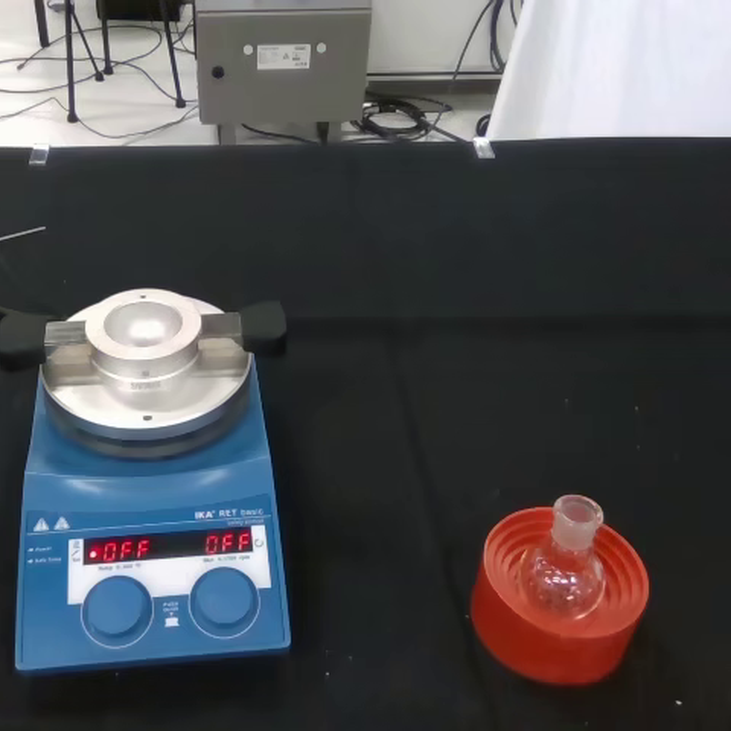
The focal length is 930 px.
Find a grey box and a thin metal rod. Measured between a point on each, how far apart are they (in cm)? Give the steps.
Grey box: pixel (255, 79), depth: about 222.8 cm
Thin metal rod: pixel (38, 229), depth: about 91.2 cm
Difference across the image: about 59.4 cm
Depth difference = 222.8 - 91.2 = 131.6 cm
Distance = sqrt(difference across the image^2 + depth difference^2) = sqrt(59.4^2 + 131.6^2) = 144.4 cm
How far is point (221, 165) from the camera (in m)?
1.015
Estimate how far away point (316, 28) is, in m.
2.163
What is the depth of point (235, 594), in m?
0.542
